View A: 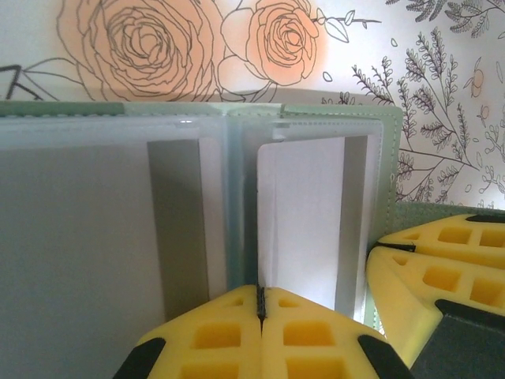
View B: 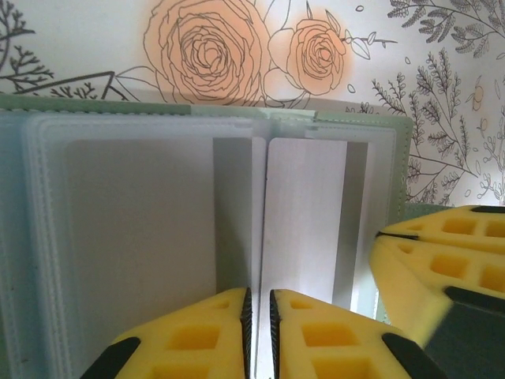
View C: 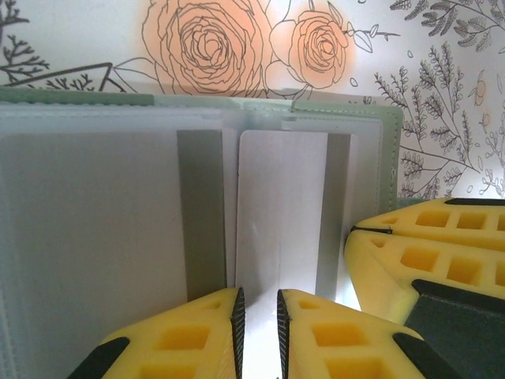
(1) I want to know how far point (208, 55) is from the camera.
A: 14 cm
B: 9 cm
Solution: B
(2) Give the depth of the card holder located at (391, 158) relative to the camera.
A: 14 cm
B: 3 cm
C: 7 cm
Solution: A
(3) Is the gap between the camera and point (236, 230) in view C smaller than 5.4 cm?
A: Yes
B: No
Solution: B
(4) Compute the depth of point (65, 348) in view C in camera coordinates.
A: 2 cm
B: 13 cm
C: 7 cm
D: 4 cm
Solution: C
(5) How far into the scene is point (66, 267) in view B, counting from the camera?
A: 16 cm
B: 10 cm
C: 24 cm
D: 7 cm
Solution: D
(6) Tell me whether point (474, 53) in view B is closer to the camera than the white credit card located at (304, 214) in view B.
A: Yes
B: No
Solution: B
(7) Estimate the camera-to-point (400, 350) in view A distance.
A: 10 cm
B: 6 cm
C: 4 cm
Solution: A
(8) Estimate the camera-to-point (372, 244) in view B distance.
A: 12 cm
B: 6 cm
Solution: A
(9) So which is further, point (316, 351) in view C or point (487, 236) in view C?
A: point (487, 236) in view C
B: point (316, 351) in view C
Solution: A
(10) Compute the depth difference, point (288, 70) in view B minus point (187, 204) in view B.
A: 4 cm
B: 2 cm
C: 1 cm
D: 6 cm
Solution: B
